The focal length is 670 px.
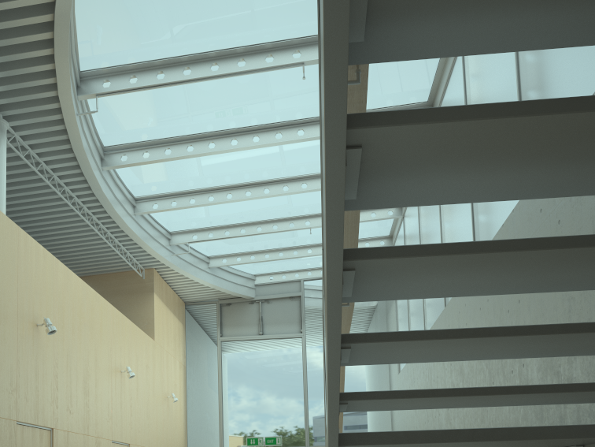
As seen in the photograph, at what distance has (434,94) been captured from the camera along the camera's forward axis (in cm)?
940

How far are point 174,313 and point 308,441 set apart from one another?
163 inches

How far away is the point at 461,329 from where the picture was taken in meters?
2.51

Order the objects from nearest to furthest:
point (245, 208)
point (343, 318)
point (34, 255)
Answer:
point (343, 318), point (34, 255), point (245, 208)

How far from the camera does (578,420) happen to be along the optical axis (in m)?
4.08

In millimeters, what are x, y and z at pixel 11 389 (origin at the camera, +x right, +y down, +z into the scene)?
(-2880, 1604, 6435)

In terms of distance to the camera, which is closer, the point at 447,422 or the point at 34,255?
the point at 34,255

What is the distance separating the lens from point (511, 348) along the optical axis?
2702 millimetres

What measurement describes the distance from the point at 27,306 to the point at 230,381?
8574mm

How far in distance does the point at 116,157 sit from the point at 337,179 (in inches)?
326

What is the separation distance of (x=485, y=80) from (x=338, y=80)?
18.6 ft

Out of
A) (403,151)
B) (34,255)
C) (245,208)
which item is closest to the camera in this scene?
(403,151)

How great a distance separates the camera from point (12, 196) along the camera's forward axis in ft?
30.8

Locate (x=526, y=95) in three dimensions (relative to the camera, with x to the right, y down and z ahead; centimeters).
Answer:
(171, -90, 561)

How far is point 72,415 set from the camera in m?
7.93

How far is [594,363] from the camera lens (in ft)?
12.8

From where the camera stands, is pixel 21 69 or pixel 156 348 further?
pixel 156 348

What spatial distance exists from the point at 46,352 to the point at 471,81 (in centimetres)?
536

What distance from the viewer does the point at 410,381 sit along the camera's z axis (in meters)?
11.6

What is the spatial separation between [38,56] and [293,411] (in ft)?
33.3

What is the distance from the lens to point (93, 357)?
8990 mm

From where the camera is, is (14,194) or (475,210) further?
(14,194)

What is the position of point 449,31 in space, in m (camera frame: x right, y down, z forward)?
(0.33, -0.40, 1.69)
